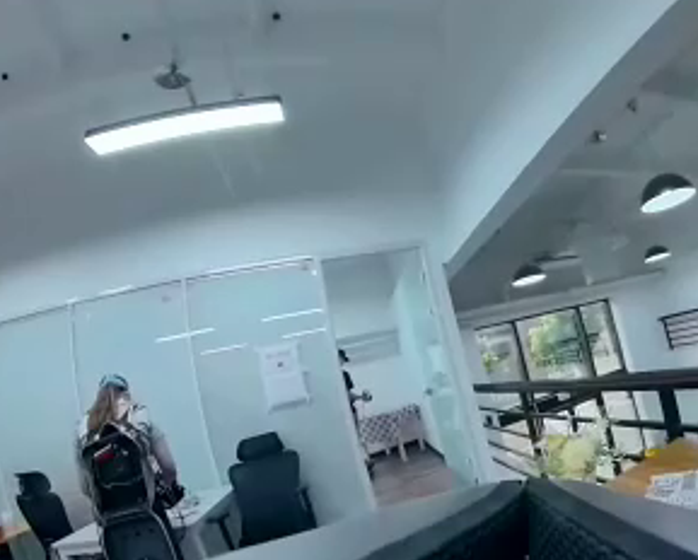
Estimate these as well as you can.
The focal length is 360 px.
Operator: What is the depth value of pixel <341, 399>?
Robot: 2.95 metres
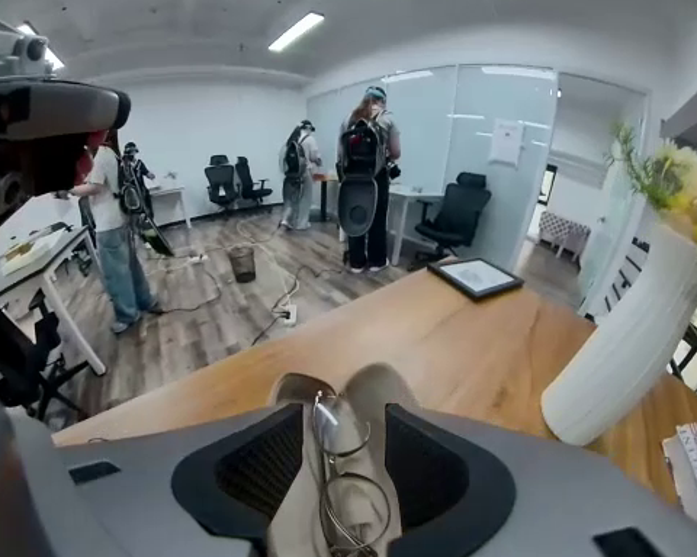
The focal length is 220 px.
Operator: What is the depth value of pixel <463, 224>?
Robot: 2.16 metres
